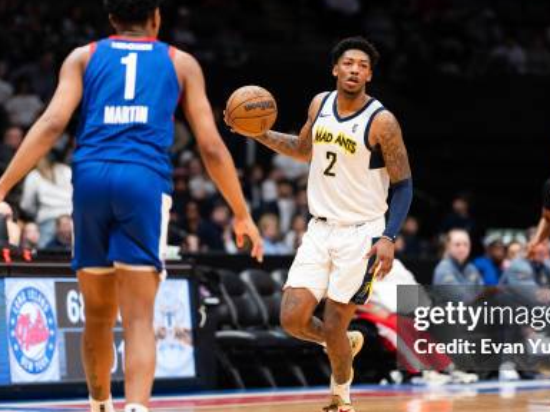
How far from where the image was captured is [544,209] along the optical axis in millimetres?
19774

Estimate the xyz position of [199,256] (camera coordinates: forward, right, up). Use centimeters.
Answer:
(2427, -77, -52)

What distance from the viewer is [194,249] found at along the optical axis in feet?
84.0

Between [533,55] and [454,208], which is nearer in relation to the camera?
[454,208]

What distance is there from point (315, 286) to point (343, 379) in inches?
23.6

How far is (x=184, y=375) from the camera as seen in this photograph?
21503mm

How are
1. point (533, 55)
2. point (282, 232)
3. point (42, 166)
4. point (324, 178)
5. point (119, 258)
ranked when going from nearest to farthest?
point (119, 258) → point (324, 178) → point (42, 166) → point (282, 232) → point (533, 55)

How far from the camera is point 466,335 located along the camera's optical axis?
25.1 metres

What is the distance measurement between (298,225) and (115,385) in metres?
7.48

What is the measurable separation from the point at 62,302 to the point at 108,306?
915 cm

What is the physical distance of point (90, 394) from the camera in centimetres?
1103

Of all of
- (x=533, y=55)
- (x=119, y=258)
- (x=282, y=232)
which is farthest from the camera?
(x=533, y=55)

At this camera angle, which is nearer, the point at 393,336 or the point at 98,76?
the point at 98,76

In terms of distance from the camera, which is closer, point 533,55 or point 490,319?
point 490,319

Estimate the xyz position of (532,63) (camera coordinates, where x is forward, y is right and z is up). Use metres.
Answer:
(39.43, 4.30, 2.38)

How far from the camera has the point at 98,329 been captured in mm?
10793

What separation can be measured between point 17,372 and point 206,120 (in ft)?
29.4

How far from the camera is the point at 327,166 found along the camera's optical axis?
14.3 meters

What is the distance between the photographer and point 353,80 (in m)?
14.2

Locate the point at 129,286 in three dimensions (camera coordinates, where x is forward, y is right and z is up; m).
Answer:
(10.25, -0.63, -0.35)

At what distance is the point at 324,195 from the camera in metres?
14.4

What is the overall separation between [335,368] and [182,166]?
1491 centimetres

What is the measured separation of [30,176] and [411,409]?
302 inches
